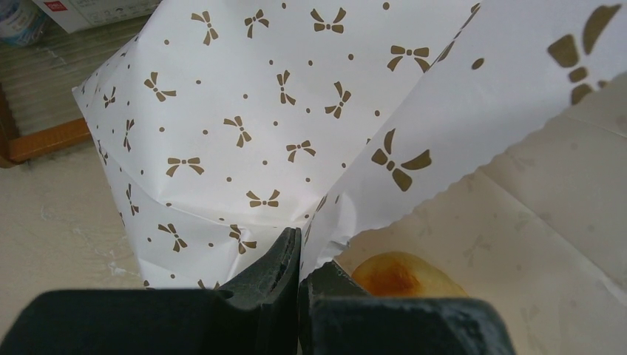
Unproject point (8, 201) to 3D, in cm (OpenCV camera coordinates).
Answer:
(-30.4, 2.0, 30.9)

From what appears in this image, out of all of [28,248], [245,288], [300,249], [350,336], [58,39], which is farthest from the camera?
[58,39]

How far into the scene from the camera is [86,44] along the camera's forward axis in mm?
337

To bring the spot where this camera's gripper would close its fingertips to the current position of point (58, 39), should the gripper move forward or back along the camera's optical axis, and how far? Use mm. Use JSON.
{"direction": "forward", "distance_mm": 184}

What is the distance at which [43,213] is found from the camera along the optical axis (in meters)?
0.312

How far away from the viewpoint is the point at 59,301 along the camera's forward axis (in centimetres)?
3.2

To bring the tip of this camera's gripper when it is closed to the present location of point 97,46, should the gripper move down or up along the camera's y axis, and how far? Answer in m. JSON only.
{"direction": "up", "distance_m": 0.168}

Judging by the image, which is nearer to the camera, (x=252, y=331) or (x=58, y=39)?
(x=252, y=331)

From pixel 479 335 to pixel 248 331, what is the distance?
31 mm

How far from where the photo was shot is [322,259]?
10.0cm

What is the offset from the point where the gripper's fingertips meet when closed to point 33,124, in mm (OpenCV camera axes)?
(-282, -81, 172)

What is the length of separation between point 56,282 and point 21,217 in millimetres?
73

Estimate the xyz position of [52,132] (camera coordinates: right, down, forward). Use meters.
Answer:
(-0.256, -0.046, 0.303)

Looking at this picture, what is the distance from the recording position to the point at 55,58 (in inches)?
13.03

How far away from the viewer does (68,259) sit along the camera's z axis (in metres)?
0.310

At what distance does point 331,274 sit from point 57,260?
13.53 inches

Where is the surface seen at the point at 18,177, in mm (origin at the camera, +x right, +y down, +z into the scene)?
(-299, -4, 313)

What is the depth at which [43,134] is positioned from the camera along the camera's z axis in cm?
30.2

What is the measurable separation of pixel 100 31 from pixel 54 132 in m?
0.123

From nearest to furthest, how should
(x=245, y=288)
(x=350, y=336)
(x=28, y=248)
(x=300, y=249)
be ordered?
1. (x=350, y=336)
2. (x=245, y=288)
3. (x=300, y=249)
4. (x=28, y=248)

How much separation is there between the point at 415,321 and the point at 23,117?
43.0 cm

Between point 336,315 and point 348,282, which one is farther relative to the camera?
point 348,282

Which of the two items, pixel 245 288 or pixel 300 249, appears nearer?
pixel 245 288

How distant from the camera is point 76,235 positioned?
31.4 centimetres

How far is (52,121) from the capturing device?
32.4cm

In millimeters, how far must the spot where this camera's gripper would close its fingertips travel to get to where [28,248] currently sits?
320

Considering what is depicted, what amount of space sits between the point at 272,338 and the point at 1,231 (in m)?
0.390
